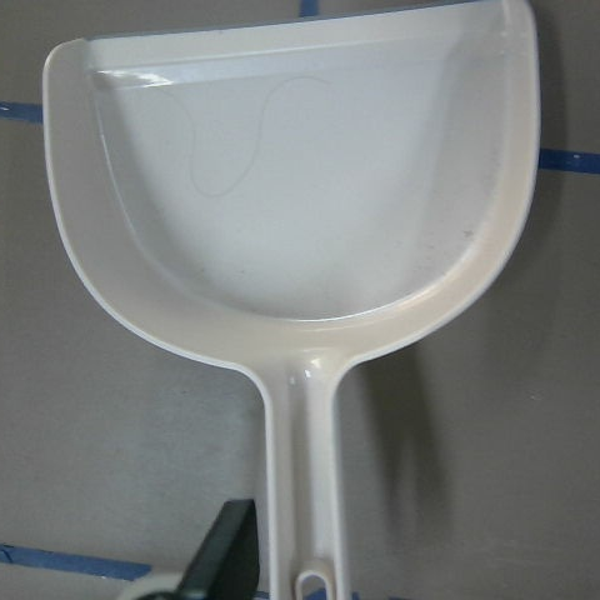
Input: How far sideways, vertically and forward or back is the white dustpan from the tool tip (inches)?
Output: Looks like 2.4 inches left, 3.6 inches up and 5.3 inches forward.
